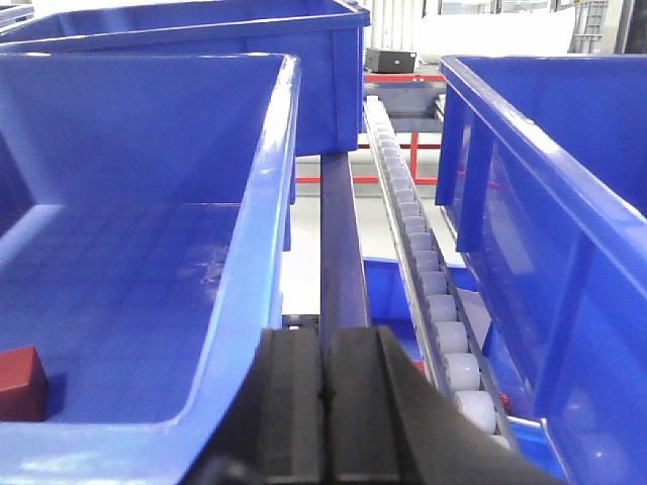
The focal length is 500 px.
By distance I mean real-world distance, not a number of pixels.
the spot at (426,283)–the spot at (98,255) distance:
31 cm
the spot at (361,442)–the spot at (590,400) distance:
24 cm
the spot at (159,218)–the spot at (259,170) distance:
33 cm
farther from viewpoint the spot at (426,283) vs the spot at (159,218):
the spot at (159,218)
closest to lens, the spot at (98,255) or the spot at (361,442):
the spot at (361,442)
